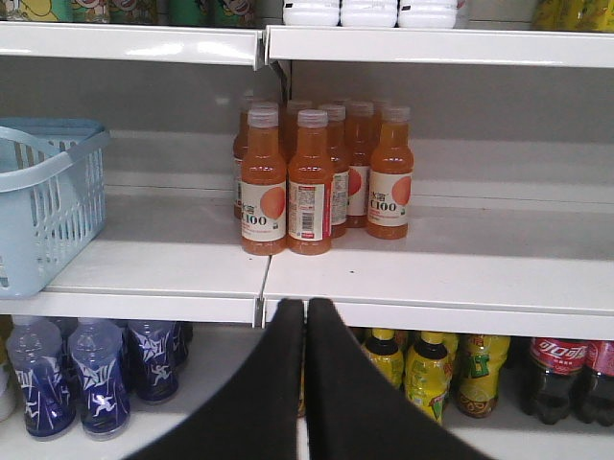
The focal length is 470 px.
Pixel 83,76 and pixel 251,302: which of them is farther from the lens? Pixel 83,76
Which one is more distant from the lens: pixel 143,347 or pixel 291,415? Pixel 143,347
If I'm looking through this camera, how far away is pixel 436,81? 0.799 m
